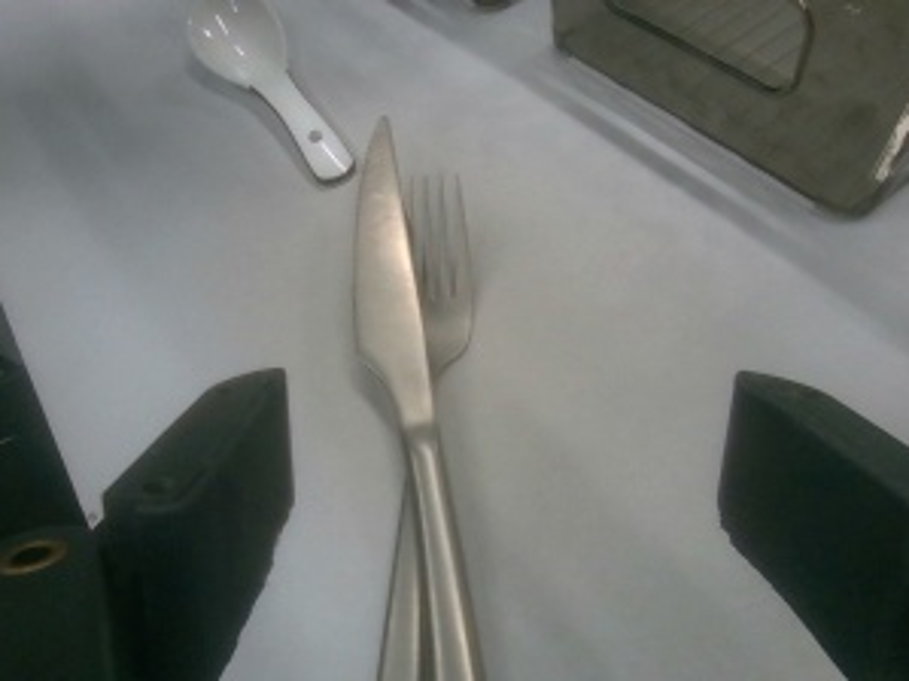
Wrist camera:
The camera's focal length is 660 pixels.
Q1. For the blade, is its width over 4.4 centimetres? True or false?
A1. false

